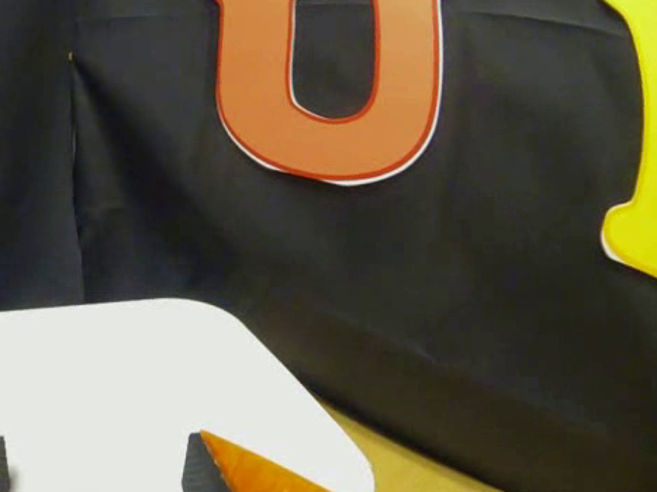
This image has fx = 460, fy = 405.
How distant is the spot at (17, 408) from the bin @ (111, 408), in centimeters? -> Around 3.9 cm.
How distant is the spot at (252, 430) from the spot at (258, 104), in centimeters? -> Around 40.8 cm.
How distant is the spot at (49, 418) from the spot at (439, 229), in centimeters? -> Around 37.4 cm.
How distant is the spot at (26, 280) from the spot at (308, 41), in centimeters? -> Around 60.0 cm.
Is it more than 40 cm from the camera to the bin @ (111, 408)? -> No.
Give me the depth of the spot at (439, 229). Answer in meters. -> Around 0.430 m.
